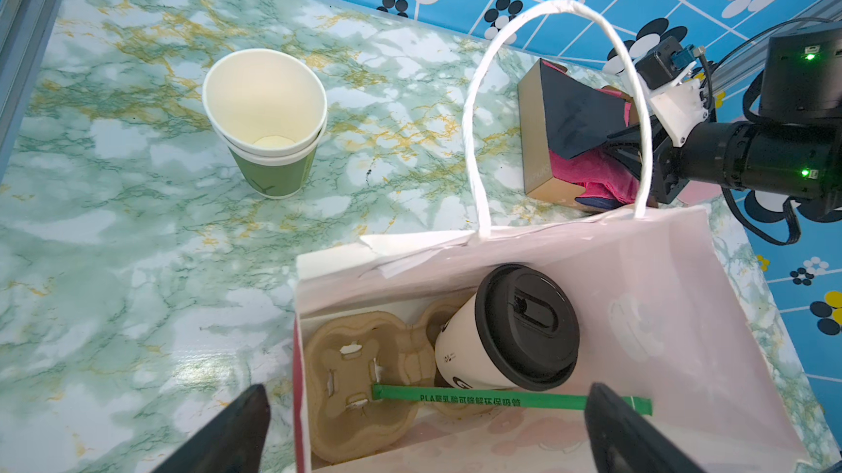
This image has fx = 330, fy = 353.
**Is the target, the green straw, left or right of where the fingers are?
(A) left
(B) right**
A

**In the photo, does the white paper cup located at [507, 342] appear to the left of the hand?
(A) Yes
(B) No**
B

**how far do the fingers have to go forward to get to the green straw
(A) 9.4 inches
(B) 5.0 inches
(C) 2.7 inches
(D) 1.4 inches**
B

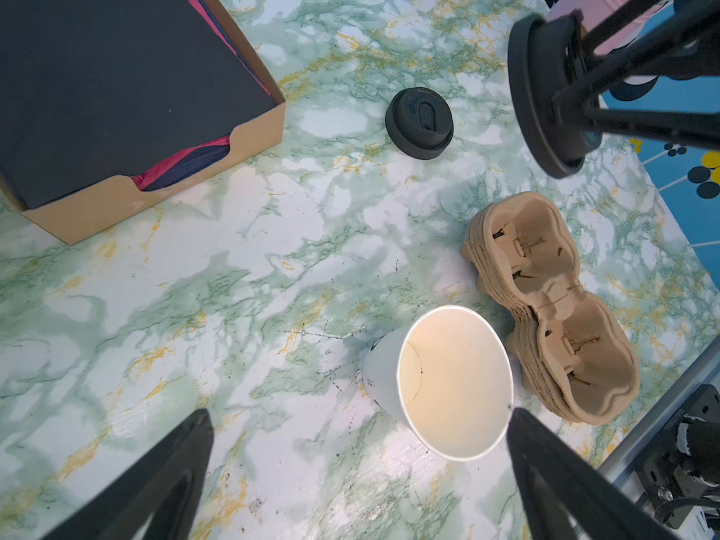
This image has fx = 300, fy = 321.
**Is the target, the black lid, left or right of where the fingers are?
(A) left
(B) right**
B

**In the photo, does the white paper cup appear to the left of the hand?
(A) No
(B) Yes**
A

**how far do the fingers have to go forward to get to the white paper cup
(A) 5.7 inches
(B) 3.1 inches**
A

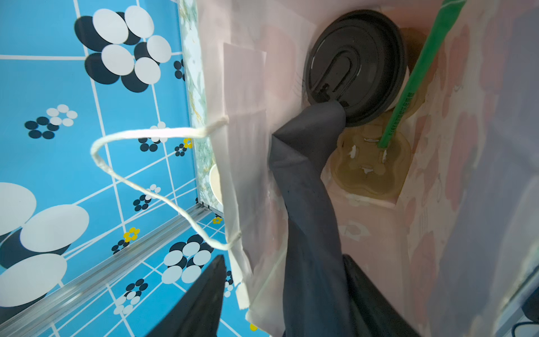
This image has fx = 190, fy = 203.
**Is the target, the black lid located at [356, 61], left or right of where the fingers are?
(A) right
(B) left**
A

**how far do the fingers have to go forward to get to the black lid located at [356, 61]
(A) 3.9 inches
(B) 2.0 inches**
A

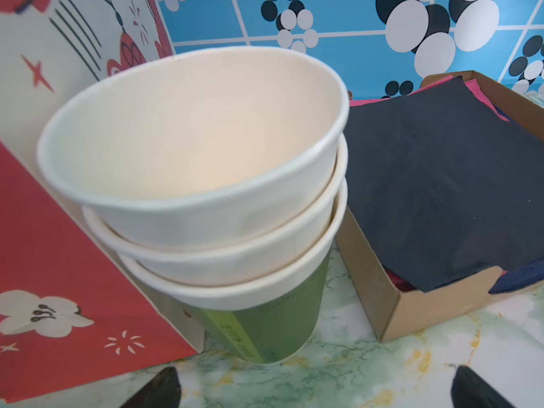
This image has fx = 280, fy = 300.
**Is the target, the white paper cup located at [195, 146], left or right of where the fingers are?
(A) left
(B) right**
A

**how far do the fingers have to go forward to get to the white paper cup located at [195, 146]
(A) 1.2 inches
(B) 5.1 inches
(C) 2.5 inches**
C

